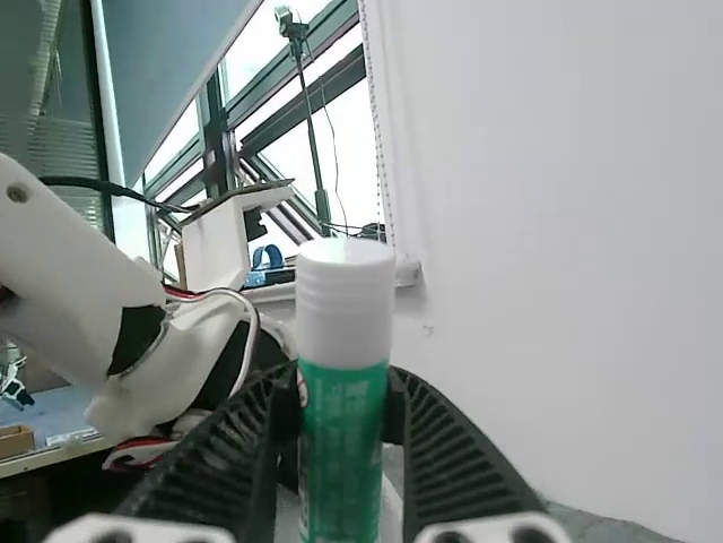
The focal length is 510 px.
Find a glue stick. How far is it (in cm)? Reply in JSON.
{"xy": [341, 362], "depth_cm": 11.3}
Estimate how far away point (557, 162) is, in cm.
51.2
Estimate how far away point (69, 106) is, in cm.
285.0
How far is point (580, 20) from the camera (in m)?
0.485
